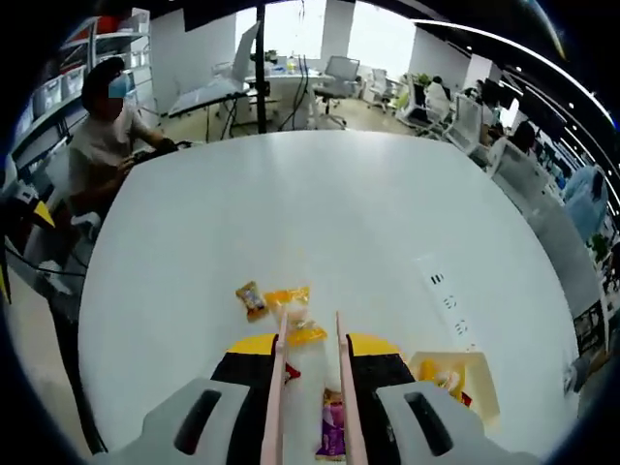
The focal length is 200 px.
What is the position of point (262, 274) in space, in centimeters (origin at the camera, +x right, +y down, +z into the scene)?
(-6.5, 4.4, 24.8)

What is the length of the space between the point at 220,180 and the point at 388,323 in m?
0.371

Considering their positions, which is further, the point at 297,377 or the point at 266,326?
the point at 266,326

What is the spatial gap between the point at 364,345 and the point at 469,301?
0.267 meters

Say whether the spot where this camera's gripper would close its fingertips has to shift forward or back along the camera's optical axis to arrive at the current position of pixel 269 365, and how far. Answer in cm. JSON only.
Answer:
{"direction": "back", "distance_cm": 5.9}

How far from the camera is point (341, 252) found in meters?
0.279

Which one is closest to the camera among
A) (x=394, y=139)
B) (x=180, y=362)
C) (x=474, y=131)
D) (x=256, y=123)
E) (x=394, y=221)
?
(x=180, y=362)

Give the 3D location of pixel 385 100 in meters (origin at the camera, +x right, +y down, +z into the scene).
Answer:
(1.458, -2.845, 3.297)

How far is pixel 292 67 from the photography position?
5.421 ft

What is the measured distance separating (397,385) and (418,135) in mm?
2576

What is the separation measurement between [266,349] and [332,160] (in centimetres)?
41.7

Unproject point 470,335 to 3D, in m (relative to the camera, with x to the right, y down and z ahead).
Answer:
(0.226, 0.139, 0.206)

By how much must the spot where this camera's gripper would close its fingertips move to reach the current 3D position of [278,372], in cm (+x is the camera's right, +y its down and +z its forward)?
(-2.5, -0.4, -6.1)

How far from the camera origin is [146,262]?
0.768 ft

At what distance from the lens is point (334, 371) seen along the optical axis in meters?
0.183

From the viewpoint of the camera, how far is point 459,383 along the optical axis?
147 mm

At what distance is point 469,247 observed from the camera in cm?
31.0

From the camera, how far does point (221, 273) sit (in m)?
0.242

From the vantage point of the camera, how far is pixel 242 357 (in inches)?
2.85

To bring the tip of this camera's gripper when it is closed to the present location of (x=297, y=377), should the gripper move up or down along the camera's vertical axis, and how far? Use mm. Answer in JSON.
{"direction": "down", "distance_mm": 84}

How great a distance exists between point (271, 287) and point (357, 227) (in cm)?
15.9

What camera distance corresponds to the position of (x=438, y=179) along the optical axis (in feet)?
1.449

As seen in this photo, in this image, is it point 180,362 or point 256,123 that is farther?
point 256,123

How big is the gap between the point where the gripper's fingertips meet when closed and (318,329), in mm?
71

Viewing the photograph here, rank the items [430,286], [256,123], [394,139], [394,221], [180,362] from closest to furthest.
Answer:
[180,362] → [430,286] → [394,221] → [394,139] → [256,123]

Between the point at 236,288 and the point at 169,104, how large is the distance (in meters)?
4.710

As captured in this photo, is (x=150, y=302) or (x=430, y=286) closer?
(x=150, y=302)
